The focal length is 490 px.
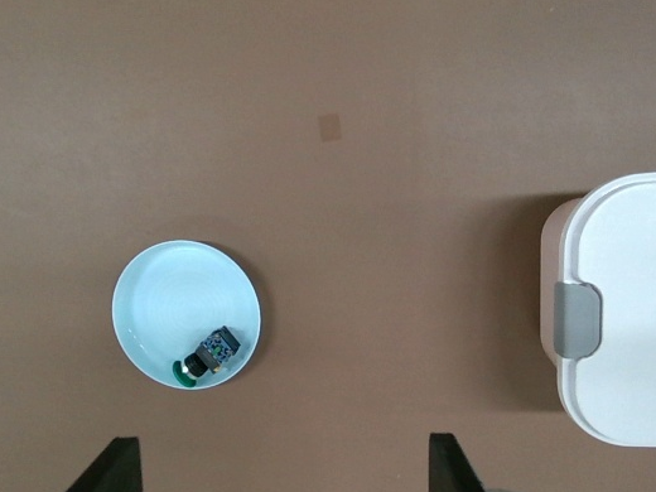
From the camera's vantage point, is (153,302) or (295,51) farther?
(153,302)

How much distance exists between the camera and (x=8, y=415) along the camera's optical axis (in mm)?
637

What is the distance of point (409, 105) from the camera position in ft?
1.785

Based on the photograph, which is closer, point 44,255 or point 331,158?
point 331,158

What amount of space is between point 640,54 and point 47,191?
0.688 metres

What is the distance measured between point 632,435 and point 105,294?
1.910 ft

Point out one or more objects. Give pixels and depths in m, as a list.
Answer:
- light blue plate (158,300): 0.596 m

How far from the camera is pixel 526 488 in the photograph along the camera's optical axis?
586 mm

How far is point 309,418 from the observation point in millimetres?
599

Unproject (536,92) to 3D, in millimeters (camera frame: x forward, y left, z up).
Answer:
(531, -224, 164)

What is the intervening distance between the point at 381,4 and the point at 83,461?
67.8 cm

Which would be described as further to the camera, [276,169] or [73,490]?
[276,169]

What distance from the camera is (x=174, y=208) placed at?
0.582 metres

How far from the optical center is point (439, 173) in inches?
21.66

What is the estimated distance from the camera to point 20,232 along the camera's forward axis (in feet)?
1.981

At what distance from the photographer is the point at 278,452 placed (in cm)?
60.9

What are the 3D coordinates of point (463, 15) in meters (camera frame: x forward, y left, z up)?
(0.528, -0.144, 0.245)

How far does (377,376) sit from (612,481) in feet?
1.002
